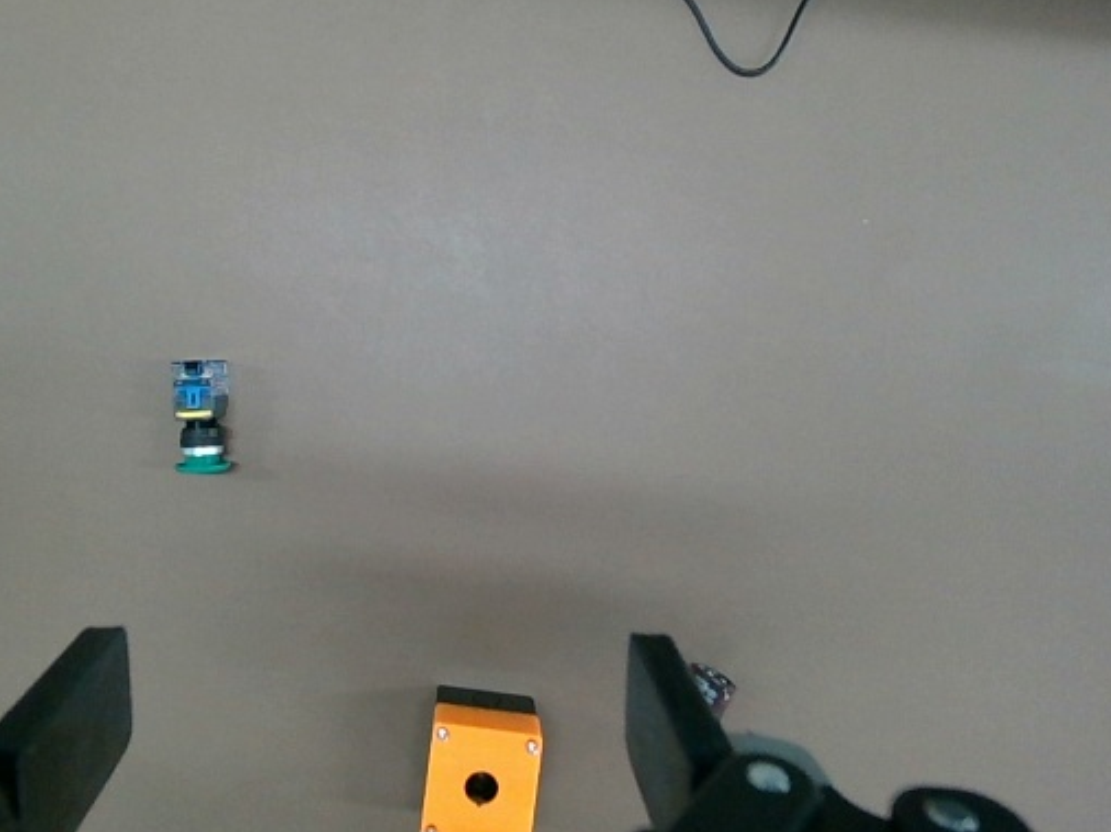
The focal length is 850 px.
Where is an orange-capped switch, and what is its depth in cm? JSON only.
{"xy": [488, 738], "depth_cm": 55.3}
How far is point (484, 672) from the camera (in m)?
0.613
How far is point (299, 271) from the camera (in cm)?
61.4
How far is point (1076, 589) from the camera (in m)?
0.602
